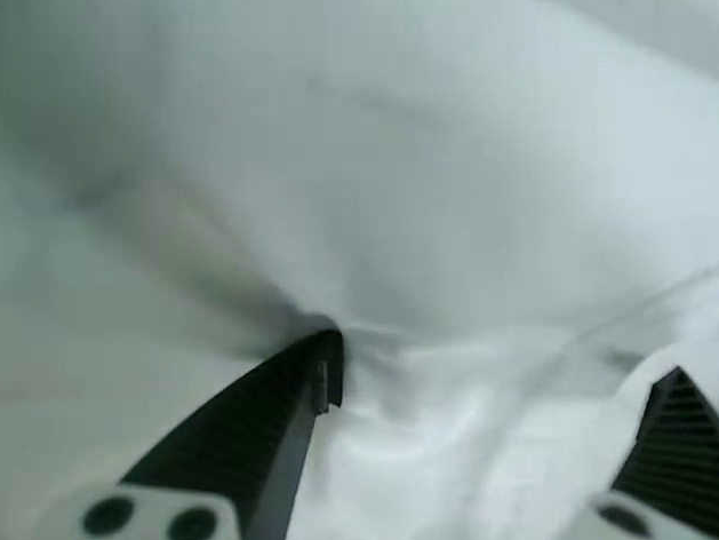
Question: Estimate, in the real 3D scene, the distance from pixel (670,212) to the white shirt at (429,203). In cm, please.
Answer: 4.4 centimeters.

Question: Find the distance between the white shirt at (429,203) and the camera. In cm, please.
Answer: 9.7 centimeters.

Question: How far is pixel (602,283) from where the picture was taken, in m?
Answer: 0.105 meters.

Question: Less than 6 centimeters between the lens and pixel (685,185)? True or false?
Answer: False.

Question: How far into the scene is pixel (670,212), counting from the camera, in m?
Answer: 0.093 meters.

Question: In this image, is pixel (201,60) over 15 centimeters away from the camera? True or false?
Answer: False.

